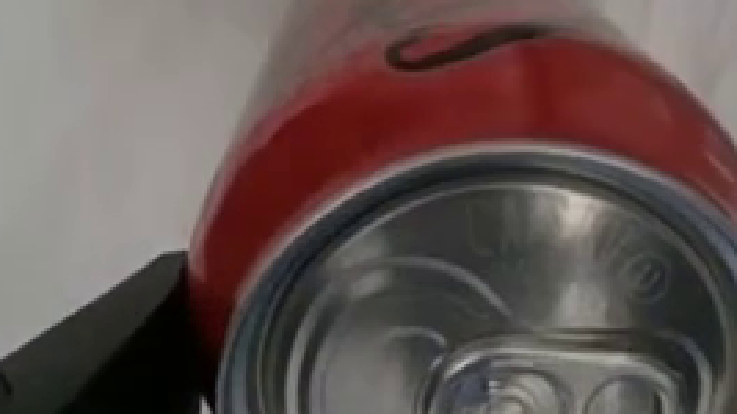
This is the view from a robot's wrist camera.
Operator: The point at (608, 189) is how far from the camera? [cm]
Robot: about 7.9 cm
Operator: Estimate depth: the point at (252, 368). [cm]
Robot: about 8.4 cm
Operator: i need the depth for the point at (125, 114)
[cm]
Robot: about 20.3 cm
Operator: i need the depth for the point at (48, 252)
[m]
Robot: about 0.217 m
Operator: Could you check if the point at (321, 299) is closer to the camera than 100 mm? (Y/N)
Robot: Y
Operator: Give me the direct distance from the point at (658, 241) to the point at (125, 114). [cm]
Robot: about 14.9 cm
